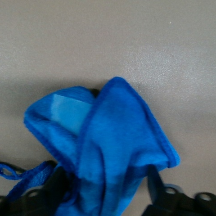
the cloth seen at <113, 135> range from camera = 4.9 in
true distance the cloth seen at <113, 135> to point <124, 37> = 3.1 in
point <163, 109> vs point <74, 197> nearer camera = Point <74, 197>
depth at point <124, 37> = 5.5 in
distance point <74, 197> to point <66, 173> = 0.9 in
